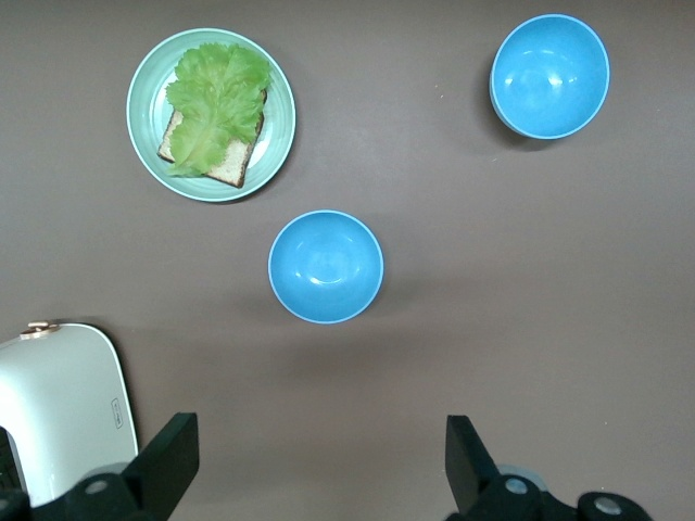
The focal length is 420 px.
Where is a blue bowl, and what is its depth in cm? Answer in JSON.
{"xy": [551, 70], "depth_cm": 50.7}
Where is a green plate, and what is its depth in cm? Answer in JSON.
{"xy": [148, 109], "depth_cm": 50.2}
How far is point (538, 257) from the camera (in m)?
0.55
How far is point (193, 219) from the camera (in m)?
0.54
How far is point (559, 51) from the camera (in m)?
0.50
